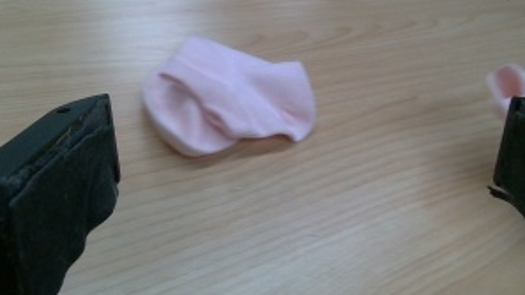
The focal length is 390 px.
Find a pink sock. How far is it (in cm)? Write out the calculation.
Pixel: (223, 98)
Edges: (147, 103), (308, 79)
Apparent size = √((308 - 147)² + (103 - 79)²) = 163 px
Actual size ≈ 9.9 cm
Depth = focal length · actual size / apparent size = 390 · 9.9 / 163 = 23.7 cm
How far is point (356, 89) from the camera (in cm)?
29.0
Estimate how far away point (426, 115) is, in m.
0.285
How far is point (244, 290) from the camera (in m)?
0.166
